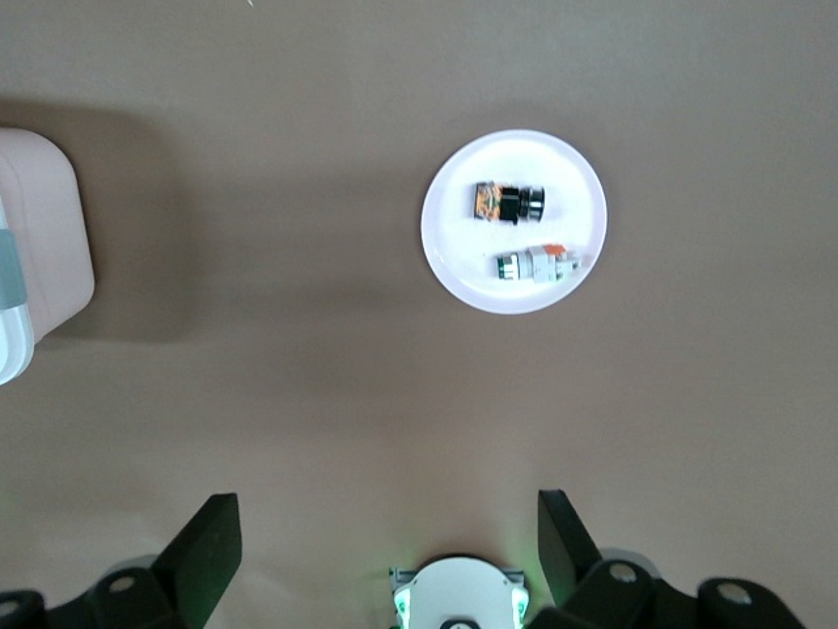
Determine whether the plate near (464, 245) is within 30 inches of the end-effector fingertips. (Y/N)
Y
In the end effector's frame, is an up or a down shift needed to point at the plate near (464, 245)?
up
